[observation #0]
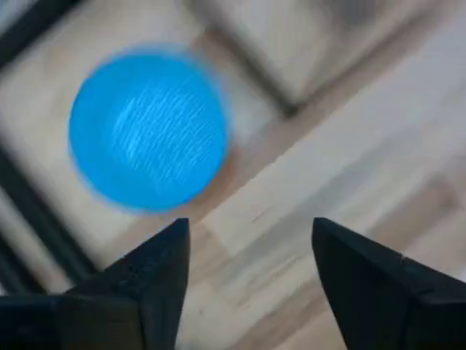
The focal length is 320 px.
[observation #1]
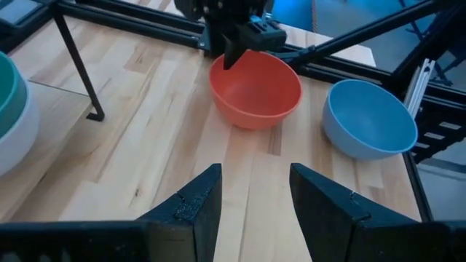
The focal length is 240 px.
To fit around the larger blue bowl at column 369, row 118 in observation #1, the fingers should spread 15 centimetres.
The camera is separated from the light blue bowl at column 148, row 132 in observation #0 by 25 centimetres.
